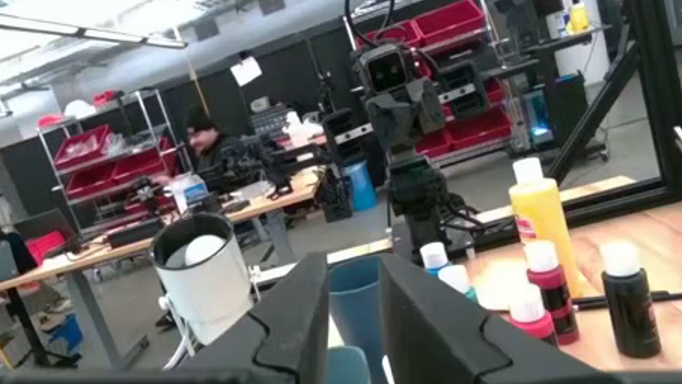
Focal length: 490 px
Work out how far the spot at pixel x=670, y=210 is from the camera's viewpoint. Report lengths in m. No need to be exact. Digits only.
0.70
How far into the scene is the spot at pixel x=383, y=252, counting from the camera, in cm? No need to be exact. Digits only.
84
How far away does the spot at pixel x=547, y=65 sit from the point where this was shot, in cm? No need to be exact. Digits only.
389
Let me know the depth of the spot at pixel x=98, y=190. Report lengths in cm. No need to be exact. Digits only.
466
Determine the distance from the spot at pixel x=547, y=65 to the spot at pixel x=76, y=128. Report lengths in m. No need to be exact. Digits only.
4.44
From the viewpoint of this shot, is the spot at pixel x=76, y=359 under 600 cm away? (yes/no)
yes
